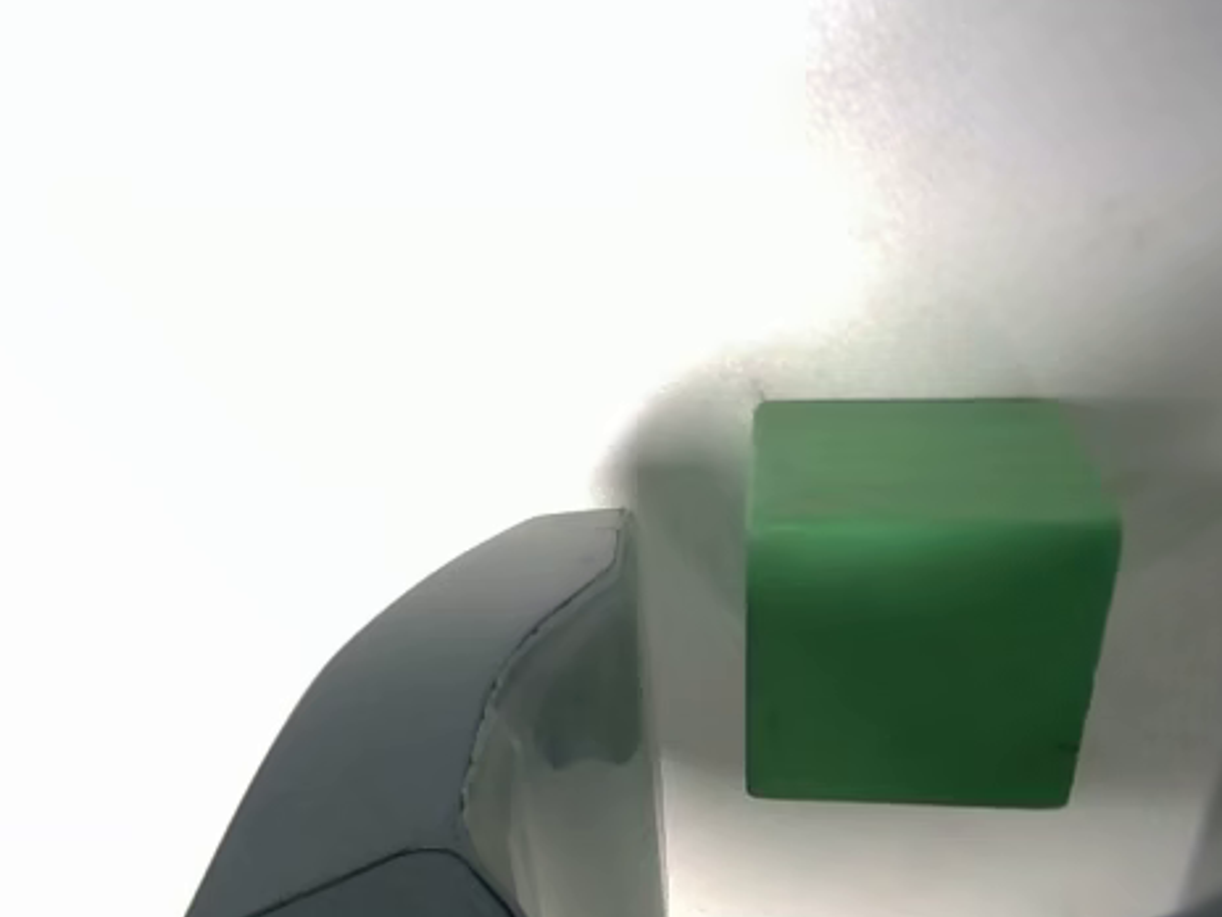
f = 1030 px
Quick one: is the green cube under 0.09 m wide? Yes or no?
yes
